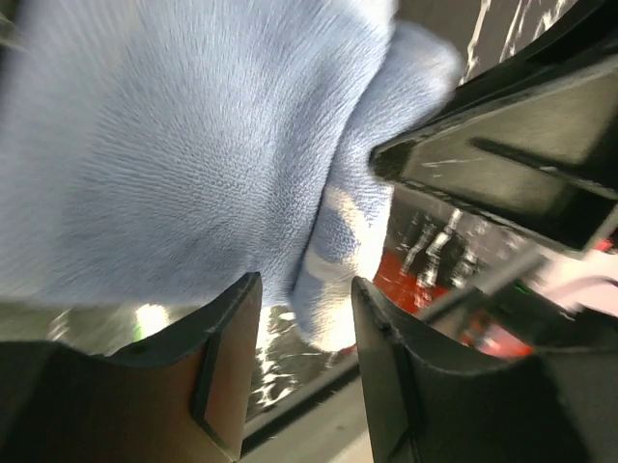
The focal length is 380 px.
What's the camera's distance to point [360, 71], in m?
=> 0.126 m.
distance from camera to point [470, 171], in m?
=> 0.132 m.
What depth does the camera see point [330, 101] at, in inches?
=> 5.1 in.
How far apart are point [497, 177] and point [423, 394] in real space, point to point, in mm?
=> 97 mm.
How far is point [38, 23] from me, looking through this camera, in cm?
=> 8.9 cm.
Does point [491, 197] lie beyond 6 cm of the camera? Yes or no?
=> Yes.
